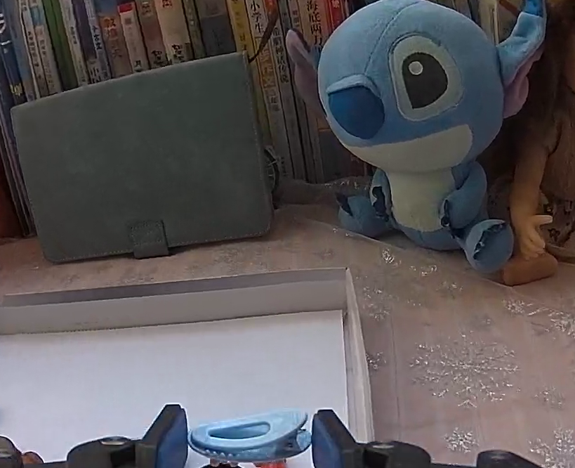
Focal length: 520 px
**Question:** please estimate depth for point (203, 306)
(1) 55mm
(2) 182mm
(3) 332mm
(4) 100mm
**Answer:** (3)

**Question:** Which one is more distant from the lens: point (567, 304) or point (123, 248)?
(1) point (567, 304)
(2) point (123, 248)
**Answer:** (2)

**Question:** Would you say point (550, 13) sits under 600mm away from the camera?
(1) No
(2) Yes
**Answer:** (2)

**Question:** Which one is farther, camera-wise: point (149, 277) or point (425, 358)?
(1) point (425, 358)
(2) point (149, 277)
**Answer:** (2)

